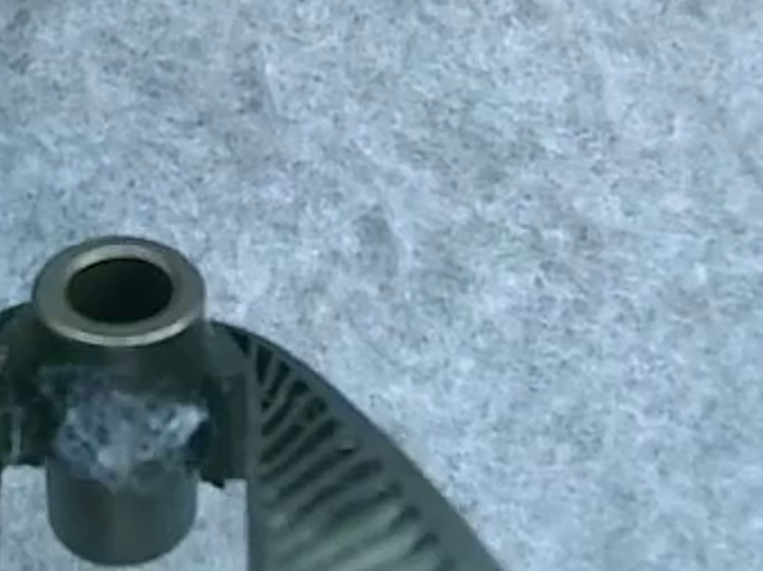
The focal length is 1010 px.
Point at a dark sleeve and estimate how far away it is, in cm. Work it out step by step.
Position in the image: (118, 293)
Edges: (98, 240), (164, 554)
Apparent size = √((164 - 98)² + (554 - 240)²) = 321 px
Physical size ≈ 3.7 cm
Depth = focal length × physical size / apparent size = 1010 × 3.7 / 321 = 11.6 cm
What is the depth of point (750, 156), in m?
0.156
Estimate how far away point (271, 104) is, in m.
0.159
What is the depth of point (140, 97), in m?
0.160
